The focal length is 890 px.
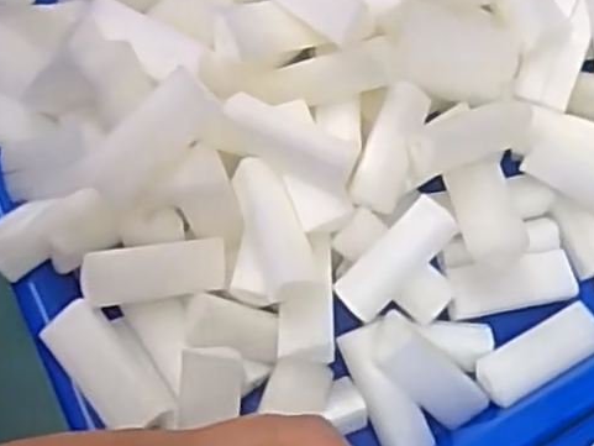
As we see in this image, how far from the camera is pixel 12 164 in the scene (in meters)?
0.315

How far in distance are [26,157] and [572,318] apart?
198 mm

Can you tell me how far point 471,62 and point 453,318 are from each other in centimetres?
9.1

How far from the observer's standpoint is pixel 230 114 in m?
0.286

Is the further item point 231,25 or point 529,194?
point 529,194

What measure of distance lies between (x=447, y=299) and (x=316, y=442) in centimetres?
10.2

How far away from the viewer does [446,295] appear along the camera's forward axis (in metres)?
0.311

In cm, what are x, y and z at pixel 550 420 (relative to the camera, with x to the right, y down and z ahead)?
(8.3, 6.4, 29.3)

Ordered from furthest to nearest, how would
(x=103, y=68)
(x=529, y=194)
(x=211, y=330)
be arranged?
1. (x=529, y=194)
2. (x=211, y=330)
3. (x=103, y=68)

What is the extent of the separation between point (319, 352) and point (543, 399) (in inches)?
3.04

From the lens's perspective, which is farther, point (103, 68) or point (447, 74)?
point (447, 74)

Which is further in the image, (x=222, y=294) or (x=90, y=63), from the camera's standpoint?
(x=222, y=294)

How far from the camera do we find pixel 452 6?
305 mm

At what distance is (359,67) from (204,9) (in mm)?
56

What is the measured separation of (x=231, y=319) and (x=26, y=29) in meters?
0.126

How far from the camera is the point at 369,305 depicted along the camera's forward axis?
0.993 feet

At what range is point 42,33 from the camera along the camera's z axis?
0.314 metres

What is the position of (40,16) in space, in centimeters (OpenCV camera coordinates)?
(-9.1, -7.4, 31.5)

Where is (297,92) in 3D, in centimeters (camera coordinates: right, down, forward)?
(0.0, -4.5, 30.5)

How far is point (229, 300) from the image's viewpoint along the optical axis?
30.3 cm

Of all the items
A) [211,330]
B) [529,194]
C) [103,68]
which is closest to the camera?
[103,68]

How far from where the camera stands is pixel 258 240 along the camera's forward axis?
298mm

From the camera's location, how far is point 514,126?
0.323m
